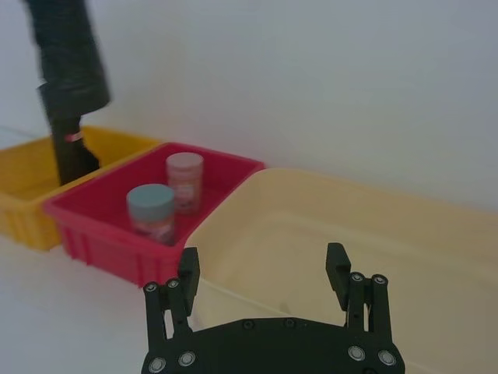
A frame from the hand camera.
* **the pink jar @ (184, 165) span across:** 5 centimetres.
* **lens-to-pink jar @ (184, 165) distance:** 41 centimetres.
